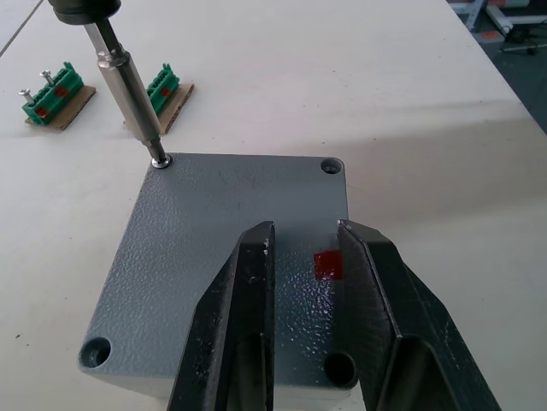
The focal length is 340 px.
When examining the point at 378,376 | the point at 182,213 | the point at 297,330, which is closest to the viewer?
the point at 378,376

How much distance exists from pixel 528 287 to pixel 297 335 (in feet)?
0.453

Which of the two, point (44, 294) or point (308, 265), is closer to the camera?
point (308, 265)

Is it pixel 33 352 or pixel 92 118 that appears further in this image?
pixel 92 118

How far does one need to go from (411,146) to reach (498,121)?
0.070 m

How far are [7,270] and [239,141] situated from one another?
0.145 meters

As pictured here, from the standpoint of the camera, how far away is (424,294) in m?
0.067

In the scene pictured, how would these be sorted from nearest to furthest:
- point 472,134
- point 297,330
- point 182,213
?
point 297,330, point 182,213, point 472,134

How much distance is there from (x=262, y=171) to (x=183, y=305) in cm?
5.4

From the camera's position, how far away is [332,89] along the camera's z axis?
0.252 metres

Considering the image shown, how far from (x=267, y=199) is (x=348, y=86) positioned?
6.75 inches

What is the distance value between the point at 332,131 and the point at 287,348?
0.170 m

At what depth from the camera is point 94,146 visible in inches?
8.49

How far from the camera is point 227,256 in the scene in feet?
0.341

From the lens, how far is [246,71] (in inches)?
10.50

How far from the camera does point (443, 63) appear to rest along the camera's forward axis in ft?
0.884

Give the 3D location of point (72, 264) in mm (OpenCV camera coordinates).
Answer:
(-102, 30, 168)

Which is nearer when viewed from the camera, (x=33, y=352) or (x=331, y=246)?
(x=331, y=246)

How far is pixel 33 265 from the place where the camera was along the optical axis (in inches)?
6.59

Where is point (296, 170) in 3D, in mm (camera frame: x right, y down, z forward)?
(8, -12, 124)

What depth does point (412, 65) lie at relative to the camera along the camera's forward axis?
26.8 centimetres

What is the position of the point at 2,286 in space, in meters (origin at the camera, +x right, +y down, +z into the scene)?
(-0.133, 0.040, 0.161)

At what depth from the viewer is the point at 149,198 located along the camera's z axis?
0.380 ft
